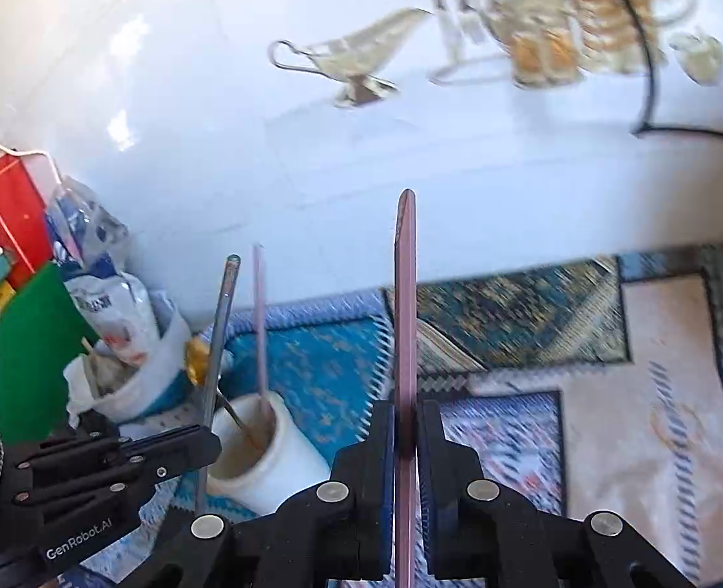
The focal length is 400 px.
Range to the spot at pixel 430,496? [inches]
3.0 inches.
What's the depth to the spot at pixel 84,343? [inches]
18.6 inches.
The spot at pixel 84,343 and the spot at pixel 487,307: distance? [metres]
0.542 metres.
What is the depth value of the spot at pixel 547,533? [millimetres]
58 millimetres.
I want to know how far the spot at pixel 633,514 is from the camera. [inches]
8.1 inches.
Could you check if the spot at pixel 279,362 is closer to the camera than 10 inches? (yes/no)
No.
